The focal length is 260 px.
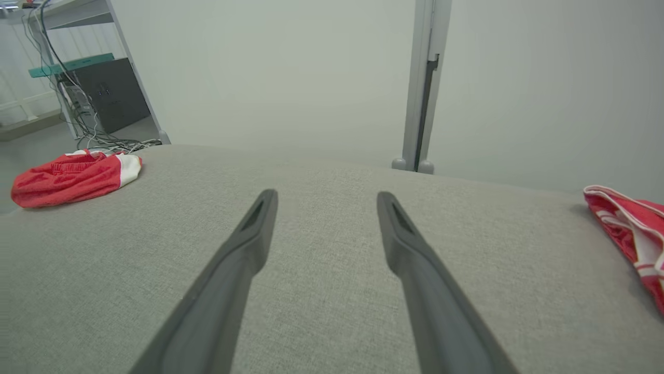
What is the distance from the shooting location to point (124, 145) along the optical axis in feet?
5.227

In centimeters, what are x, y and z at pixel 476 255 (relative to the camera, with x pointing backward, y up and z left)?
(-24.6, -7.0, -14.4)

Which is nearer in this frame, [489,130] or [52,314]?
[52,314]

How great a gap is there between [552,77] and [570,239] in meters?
0.382

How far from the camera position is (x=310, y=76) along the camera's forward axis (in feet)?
2.195

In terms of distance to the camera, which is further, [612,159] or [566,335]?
[612,159]

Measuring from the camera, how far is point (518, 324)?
18.9 cm

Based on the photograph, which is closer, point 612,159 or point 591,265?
point 591,265

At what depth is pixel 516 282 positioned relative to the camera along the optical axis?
0.219 metres

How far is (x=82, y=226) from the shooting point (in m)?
0.331

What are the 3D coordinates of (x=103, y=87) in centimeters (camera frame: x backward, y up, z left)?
(-172.2, 67.9, 159.6)

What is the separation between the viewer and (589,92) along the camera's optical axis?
459 millimetres

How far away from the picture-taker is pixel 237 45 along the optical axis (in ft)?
2.310

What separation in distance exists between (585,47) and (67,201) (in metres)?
0.913

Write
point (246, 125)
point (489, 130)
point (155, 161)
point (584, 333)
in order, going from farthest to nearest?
point (246, 125) > point (489, 130) > point (155, 161) > point (584, 333)

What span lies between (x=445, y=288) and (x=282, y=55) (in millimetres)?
724

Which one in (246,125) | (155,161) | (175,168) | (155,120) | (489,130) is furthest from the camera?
(155,120)

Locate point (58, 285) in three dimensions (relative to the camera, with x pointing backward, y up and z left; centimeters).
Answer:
(-25.2, -10.7, 28.7)

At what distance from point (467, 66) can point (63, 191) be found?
761 mm

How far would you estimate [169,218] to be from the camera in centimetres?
32.7

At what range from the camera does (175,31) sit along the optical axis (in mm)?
761

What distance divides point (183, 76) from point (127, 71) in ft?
5.058

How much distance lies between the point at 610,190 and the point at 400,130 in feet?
1.396
